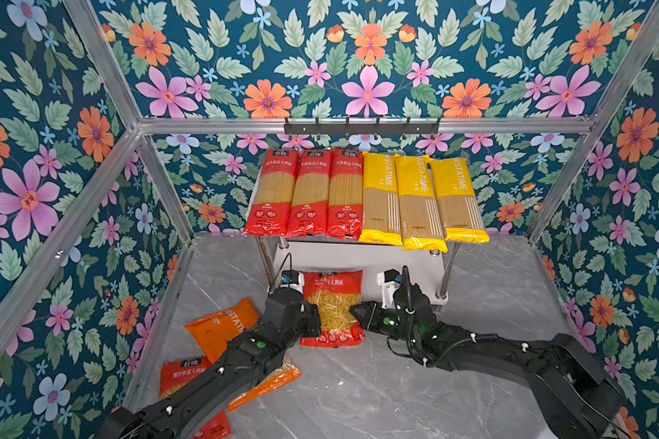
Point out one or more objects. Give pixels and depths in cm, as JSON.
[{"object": "black hook rail", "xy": [318, 129], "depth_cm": 93.5}]
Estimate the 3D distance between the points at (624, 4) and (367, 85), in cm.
55.1
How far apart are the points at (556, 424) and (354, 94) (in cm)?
80.5
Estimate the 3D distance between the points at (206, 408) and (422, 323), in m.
0.405
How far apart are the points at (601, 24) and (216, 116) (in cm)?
90.9
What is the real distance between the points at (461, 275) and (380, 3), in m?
0.741
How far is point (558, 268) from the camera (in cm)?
114.5
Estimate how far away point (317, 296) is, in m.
0.866
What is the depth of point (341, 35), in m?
0.794
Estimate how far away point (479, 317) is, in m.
1.059
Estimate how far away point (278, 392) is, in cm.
89.3
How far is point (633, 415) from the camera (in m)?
0.872
